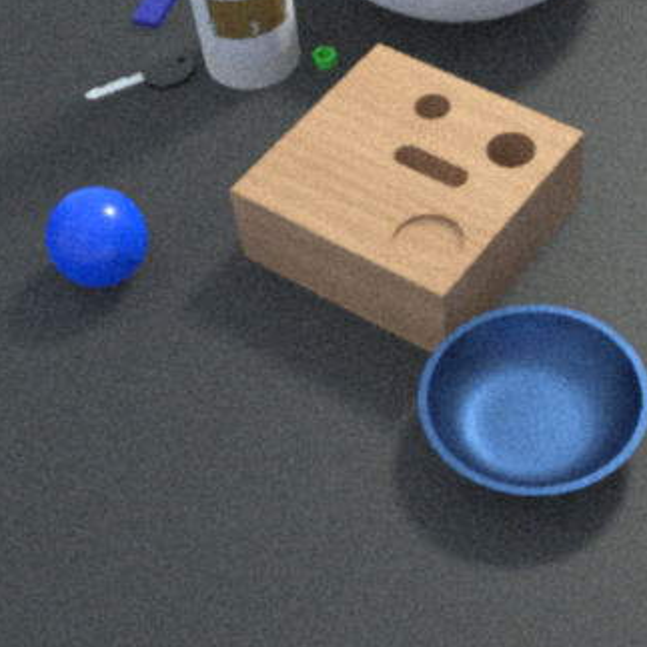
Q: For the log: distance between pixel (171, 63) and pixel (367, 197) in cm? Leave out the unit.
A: 16.0
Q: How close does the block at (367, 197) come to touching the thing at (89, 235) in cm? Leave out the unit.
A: 3.7
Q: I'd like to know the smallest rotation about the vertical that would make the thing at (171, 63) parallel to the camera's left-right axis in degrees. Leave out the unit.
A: 15
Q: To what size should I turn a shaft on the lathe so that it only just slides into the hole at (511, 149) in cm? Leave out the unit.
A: 2.0
